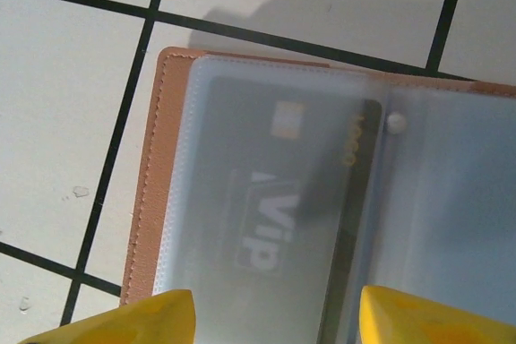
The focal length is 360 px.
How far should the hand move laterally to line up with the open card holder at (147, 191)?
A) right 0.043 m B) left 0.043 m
B) left 0.043 m
